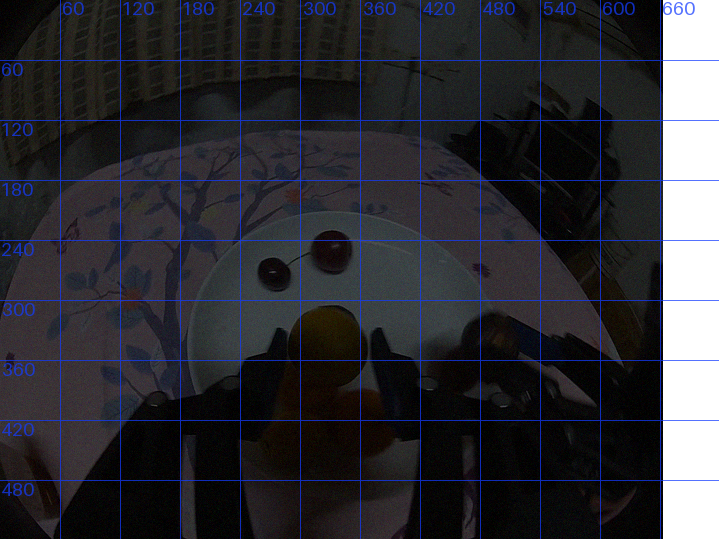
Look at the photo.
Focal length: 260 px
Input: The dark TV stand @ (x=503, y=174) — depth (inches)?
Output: 32 inches
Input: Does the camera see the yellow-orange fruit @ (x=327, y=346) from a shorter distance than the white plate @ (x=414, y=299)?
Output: Yes
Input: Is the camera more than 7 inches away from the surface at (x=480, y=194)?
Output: Yes
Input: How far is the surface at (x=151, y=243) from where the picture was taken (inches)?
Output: 9 inches
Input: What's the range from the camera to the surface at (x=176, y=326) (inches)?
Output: 7 inches
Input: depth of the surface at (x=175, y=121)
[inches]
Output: 25 inches
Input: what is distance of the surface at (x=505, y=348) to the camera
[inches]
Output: 5 inches
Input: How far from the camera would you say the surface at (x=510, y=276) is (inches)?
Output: 11 inches
